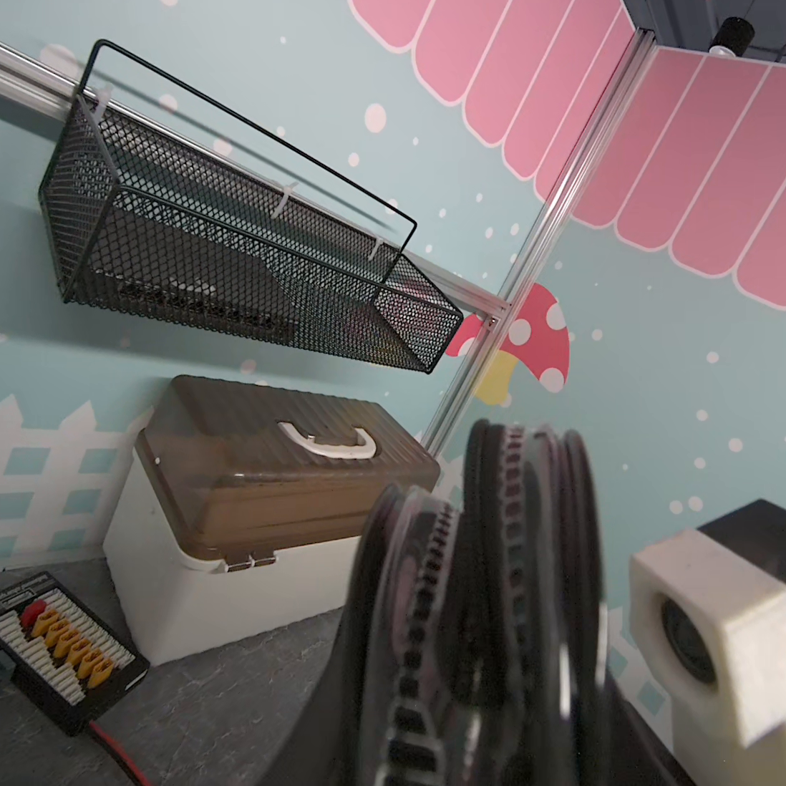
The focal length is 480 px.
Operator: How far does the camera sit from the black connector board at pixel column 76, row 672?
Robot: 41.4 centimetres
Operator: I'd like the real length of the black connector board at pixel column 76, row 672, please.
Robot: 14.3 centimetres
